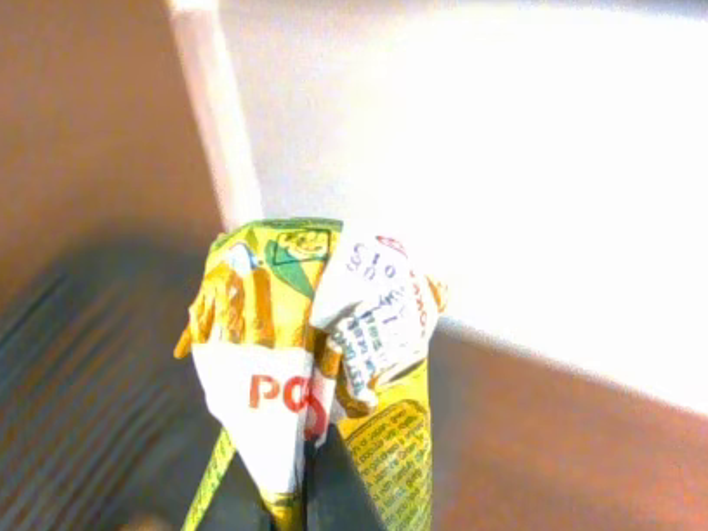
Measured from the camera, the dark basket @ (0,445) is 38.3 centimetres away.
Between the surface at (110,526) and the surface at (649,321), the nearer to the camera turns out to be the surface at (110,526).
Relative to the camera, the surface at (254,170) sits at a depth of 68.8 centimetres.
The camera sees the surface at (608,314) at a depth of 62.1 centimetres.
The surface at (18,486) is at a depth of 39.9 centimetres.
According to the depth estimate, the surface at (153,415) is 55.1 centimetres from the camera.
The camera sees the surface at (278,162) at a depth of 66.2 centimetres.
